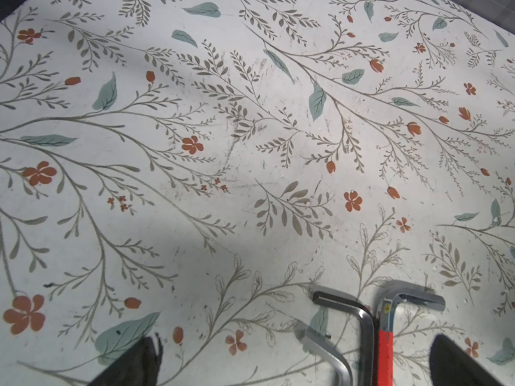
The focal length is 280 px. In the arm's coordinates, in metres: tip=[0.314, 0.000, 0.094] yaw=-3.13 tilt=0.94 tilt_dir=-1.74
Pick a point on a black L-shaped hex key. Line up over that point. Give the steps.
Black L-shaped hex key: at (342, 303)
Spot straight below the gripper: (257, 347)
Gap right in the image ≈ 0.053 m
Gap up in the image ≈ 0.023 m
Image right, in the arm's axes = (cos(yaw), sin(yaw)) = (cos(-3.13), sin(-3.13)) = (-1.000, -0.012)
Image up, in the arm's axes = (-sin(yaw), cos(yaw)) = (0.012, -1.000)
Move = gap right × image right + gap up × image up = 0.053 × (-1.000, -0.012) + 0.023 × (0.012, -1.000) = (-0.053, -0.024) m
Goal = tip + move = (0.314, 0.000) + (-0.053, -0.024) = (0.261, -0.024) m
Length of the move = √((-0.053)² + (-0.024)²) = 0.058 m
Lined up already (within 0.02 m)? 0.058 ≥ 0.02, so no
